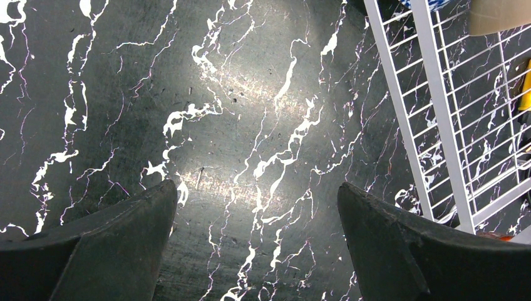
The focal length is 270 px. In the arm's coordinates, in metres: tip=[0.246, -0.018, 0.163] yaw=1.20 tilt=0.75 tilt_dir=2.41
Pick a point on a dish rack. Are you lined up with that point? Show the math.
Dish rack: at (471, 69)
Going straight down, the gripper lands at: (214, 144)
Error right in the image ≈ 0.362 m
Error up in the image ≈ 0.090 m
Image right, in the arm's axes = (cos(yaw), sin(yaw)) = (cos(1.20), sin(1.20)) = (0.362, 0.932)
Image up, in the arm's axes = (-sin(yaw), cos(yaw)) = (-0.932, 0.362)
Move = error right × image right + error up × image up = 0.362 × (0.362, 0.932) + 0.090 × (-0.932, 0.362) = (0.047, 0.370) m
New position = tip + move = (0.246, -0.018) + (0.047, 0.370) = (0.293, 0.352) m
Length of the move = √(0.047² + 0.370²) = 0.373 m
Lined up (within 0.02 m)? 0.373 ≥ 0.02, so no
